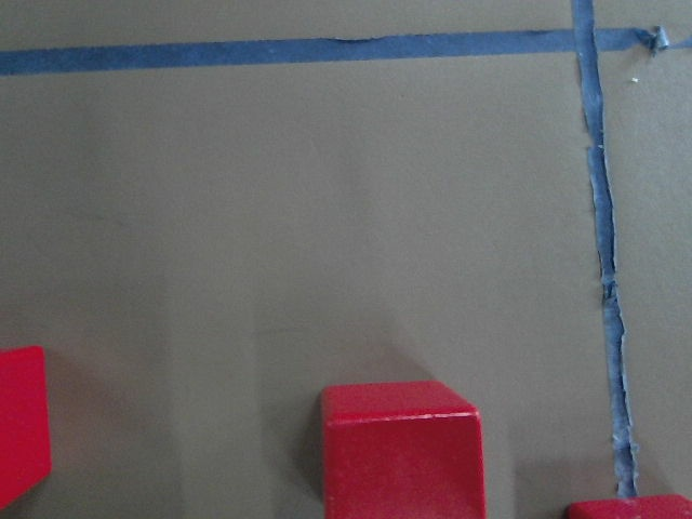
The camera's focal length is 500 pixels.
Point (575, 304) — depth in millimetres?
roughly 213mm
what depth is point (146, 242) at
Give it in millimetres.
roughly 200mm
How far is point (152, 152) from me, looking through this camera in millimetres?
roughly 203mm
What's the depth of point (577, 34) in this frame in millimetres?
roughly 220mm
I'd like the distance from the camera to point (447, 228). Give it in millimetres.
roughly 211mm
